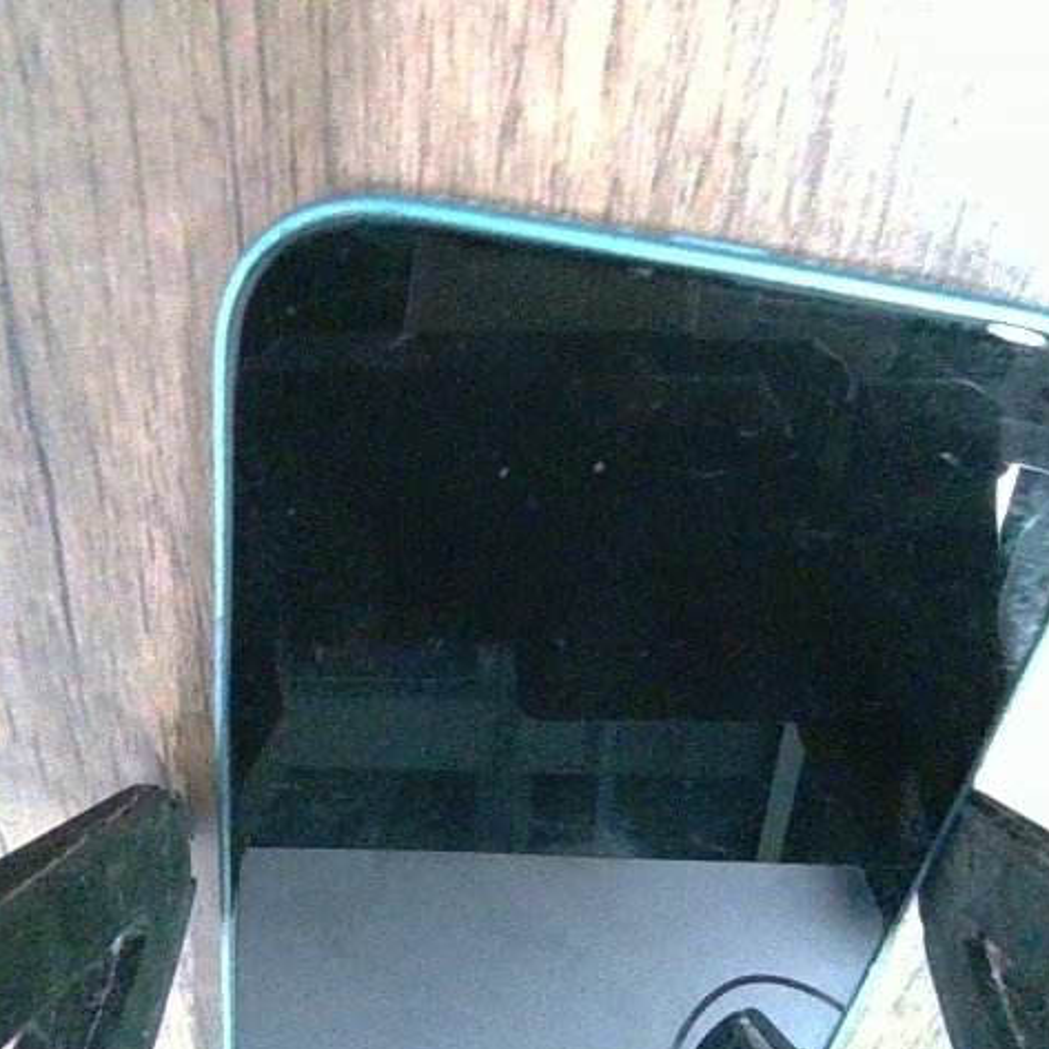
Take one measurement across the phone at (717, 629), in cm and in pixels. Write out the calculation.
True size ≈ 7.8 cm
Edges: (216, 629), (1041, 629)
Apparent size = 1041 - 216 = 825 px
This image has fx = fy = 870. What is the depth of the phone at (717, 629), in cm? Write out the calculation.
Depth = focal length * true size / apparent size = 870 * 7.8 / 825 = 8.2 cm
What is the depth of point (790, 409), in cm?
7.1
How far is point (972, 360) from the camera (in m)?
0.069
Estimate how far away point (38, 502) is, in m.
0.080
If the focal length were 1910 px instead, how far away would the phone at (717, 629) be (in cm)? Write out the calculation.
Depth = focal length * true size / apparent size = 1910 * 7.8 / 825 = 18.1 cm
